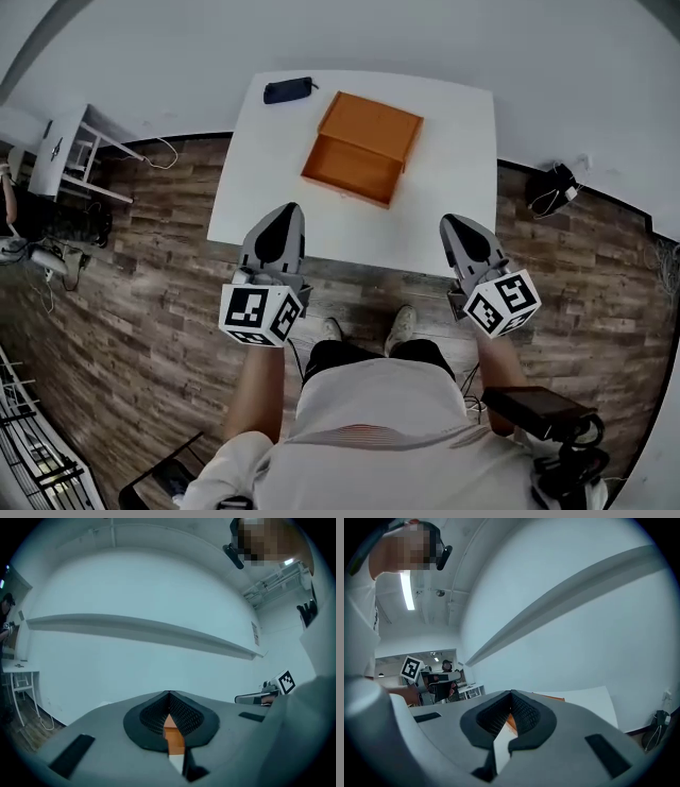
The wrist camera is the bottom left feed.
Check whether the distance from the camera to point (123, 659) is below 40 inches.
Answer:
yep
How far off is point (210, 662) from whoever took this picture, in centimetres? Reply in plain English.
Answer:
In camera coordinates, point (210, 662) has a depth of 95.6 centimetres.
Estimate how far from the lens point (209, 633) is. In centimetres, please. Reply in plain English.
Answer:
In this image, the depth of point (209, 633) is roughly 81.1 centimetres.
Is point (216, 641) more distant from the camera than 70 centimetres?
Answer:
yep
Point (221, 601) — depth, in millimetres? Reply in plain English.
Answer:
In camera coordinates, point (221, 601) has a depth of 1002 millimetres.
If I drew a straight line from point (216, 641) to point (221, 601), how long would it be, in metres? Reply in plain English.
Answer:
The distance separating point (216, 641) and point (221, 601) is roughly 0.696 metres.
